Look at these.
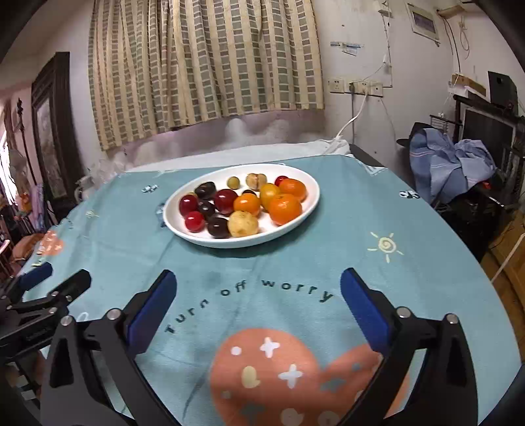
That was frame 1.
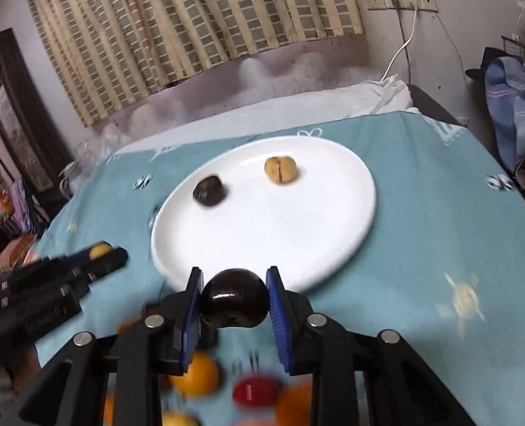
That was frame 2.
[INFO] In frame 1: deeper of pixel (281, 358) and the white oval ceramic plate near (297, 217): white oval ceramic plate near (297, 217)
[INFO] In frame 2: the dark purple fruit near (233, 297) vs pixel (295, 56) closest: dark purple fruit near (233, 297)
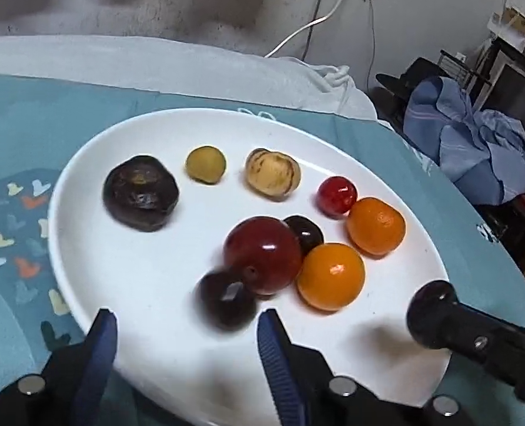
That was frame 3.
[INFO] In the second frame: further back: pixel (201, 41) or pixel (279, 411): pixel (201, 41)
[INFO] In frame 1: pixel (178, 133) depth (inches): 42.4
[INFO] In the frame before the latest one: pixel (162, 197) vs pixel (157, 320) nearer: pixel (157, 320)
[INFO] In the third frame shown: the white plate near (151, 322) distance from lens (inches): 6.3
